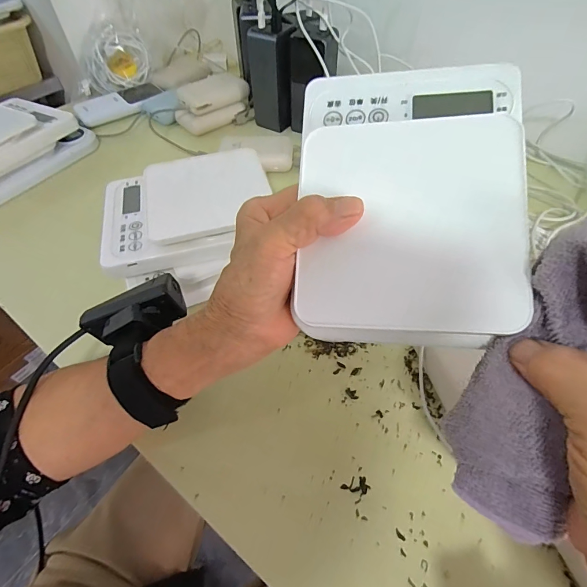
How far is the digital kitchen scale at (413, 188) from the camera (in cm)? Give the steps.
Opposite edges: (411, 70), (413, 346)
Real size ≈ 16.2 cm
Size in pixels = √((413 − 411)² + (346 − 70)²) = 276 px
Focal length ≈ 360 px
Depth = focal length × real size / size in pixels = 360 × 16.2 / 276 = 21.1 cm
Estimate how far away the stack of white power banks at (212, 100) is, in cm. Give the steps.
Opposite edges: (175, 116), (249, 89)
Real size ≈ 12.4 cm
Size in pixels = √((249 − 175)² + (116 − 89)²) = 79 px
Depth = focal length × real size / size in pixels = 360 × 12.4 / 79 = 56.5 cm
